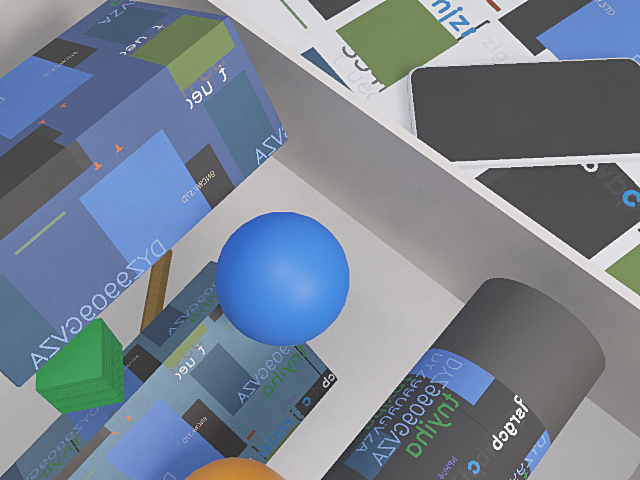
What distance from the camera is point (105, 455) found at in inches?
12.44

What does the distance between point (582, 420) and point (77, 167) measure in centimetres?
28.3

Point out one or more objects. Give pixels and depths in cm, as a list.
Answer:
- ball (282,278): 28.8 cm

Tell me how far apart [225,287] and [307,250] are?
0.120ft

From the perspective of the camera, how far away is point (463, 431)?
267 millimetres

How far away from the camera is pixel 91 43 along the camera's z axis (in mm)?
336

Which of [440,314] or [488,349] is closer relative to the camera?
[488,349]

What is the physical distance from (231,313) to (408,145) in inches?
4.15

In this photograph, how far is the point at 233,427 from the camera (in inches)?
13.67

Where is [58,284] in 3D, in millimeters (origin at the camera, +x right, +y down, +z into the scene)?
(-101, 17, 288)

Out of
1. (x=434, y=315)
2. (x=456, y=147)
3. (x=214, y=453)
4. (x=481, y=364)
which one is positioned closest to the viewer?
(x=481, y=364)

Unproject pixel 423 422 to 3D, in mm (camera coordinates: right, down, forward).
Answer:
(38, 66, 271)

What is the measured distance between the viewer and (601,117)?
0.458 metres

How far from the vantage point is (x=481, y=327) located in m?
0.290

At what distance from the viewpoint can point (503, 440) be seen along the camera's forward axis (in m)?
0.269

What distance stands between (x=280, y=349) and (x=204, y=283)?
0.048 meters

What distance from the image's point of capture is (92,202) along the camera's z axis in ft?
0.943
